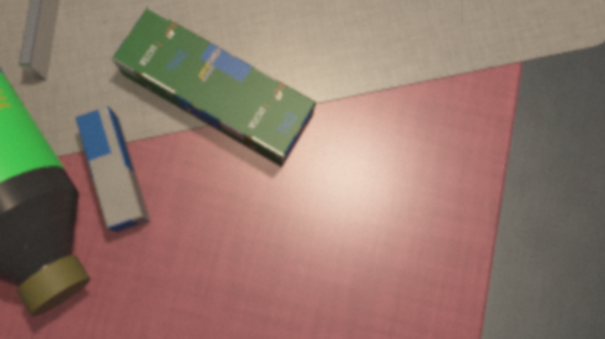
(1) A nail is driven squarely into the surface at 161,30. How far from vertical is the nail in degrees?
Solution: 0°
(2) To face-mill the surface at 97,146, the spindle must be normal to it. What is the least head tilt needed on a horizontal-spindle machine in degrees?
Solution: 90°
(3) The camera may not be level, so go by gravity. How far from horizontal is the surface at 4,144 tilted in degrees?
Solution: 38°
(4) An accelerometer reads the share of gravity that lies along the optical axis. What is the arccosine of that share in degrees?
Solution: 11°
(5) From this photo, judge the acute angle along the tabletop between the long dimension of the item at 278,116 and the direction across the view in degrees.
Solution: 30°
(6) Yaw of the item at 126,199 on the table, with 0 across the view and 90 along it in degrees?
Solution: 70°
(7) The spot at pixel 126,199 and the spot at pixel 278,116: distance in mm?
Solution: 86 millimeters
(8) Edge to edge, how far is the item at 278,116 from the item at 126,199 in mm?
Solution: 21 millimeters
